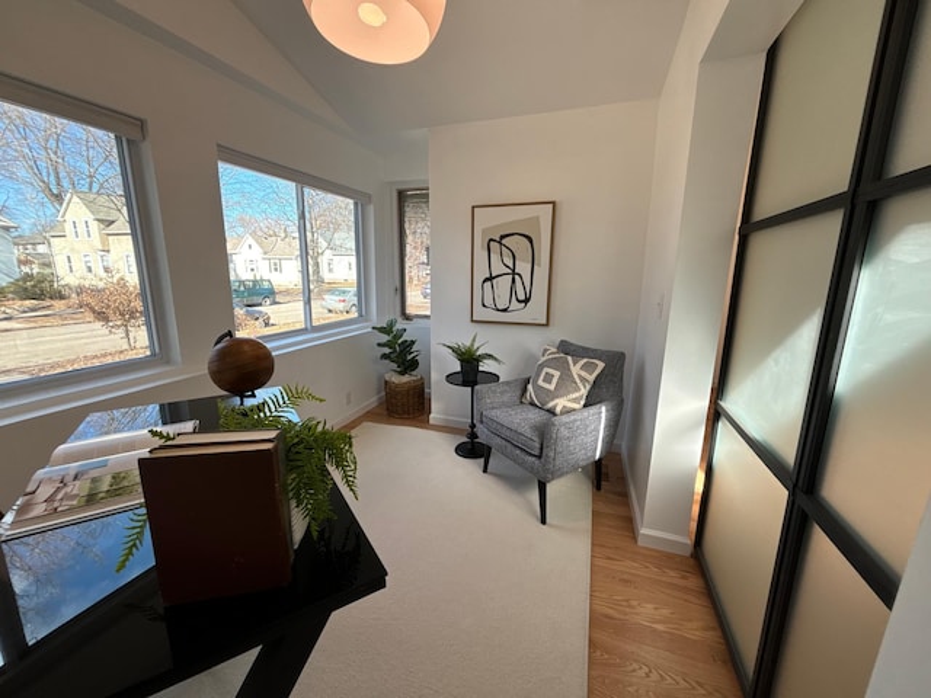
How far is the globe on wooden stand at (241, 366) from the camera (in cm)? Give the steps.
Endpoints: (212, 347), (268, 382)
Real span: about 20.5 cm
Span in the image = sqrt((268 - 212)^2 + (382 - 347)^2) = 66 px
Focal length: about 370 px
Distance from the camera = focal length * real span / span in the image = 370 * 20.5 / 66 = 114.9 cm
